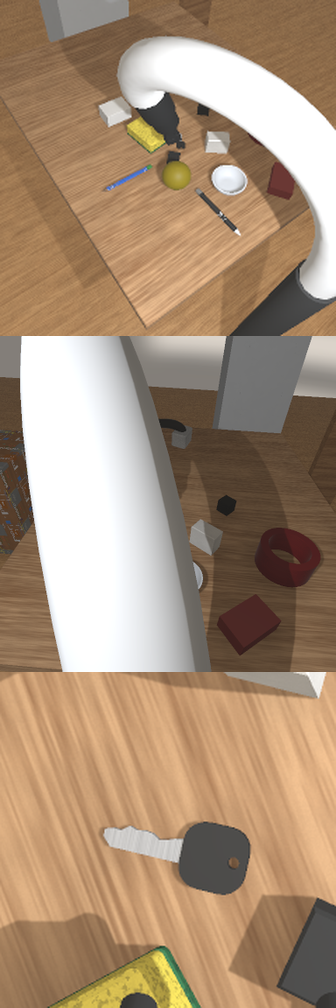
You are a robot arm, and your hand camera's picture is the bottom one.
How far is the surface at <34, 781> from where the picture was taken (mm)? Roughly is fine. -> 244 millimeters
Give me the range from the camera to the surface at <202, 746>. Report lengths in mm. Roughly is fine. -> 225 millimeters
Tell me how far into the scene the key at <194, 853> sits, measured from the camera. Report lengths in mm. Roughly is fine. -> 226 millimeters
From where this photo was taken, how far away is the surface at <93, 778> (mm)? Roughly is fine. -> 237 millimeters
